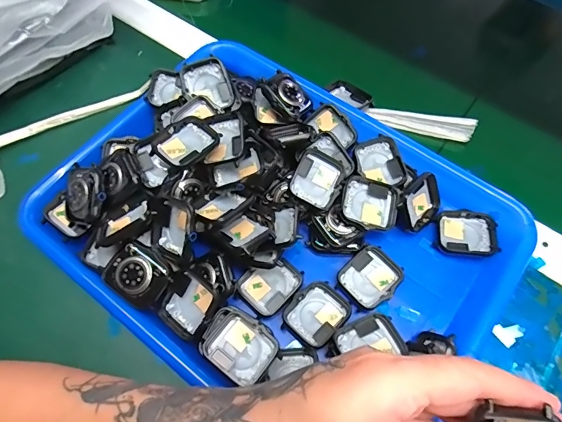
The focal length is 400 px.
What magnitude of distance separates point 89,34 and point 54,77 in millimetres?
55

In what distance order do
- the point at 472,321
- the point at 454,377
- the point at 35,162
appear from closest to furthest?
the point at 454,377, the point at 472,321, the point at 35,162

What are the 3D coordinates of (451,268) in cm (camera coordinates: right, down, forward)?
(13.3, 4.5, 31.0)

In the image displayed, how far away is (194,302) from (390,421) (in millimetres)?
161

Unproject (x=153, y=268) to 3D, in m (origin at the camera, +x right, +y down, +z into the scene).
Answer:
(-0.088, 0.040, 0.273)

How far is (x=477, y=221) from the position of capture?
321 mm

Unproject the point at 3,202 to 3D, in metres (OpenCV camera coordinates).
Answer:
(-0.239, -0.008, 0.343)

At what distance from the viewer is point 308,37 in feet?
7.81

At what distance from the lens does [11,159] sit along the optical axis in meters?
0.36

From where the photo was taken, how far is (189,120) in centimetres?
30.5

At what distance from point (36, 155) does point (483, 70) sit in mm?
1127

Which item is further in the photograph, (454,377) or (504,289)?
(504,289)

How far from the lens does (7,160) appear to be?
359 millimetres

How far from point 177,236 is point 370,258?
14.7 cm

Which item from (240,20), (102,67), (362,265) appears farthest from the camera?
(240,20)

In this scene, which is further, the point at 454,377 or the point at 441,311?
the point at 441,311

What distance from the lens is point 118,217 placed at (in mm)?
299

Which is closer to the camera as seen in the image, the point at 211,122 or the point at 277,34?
the point at 211,122

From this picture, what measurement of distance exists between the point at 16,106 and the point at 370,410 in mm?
409

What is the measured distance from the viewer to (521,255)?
29.2cm

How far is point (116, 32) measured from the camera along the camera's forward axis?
0.41m

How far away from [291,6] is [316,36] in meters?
0.24

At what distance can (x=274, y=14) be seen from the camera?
2221mm
